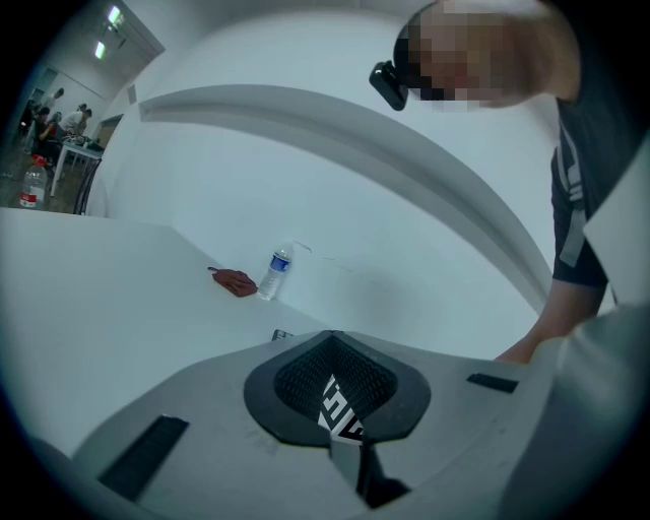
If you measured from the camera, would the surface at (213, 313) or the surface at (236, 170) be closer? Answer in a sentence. Comparing the surface at (213, 313) with the surface at (236, 170), the nearer to the camera is the surface at (213, 313).
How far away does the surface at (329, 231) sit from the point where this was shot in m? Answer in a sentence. The distance between the lens and the surface at (329, 231) is 0.505 m.
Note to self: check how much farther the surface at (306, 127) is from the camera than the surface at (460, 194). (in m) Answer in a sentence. The additional distance from the camera to the surface at (306, 127), beyond the surface at (460, 194), is 0.087 m.
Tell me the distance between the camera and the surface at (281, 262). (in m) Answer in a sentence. The surface at (281, 262) lies at roughly 0.481 m from the camera.
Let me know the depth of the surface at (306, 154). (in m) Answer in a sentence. The camera's distance to the surface at (306, 154) comes out to 0.506 m.
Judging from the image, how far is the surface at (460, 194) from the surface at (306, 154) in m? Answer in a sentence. The distance separating the surface at (460, 194) and the surface at (306, 154) is roughly 0.577 m.
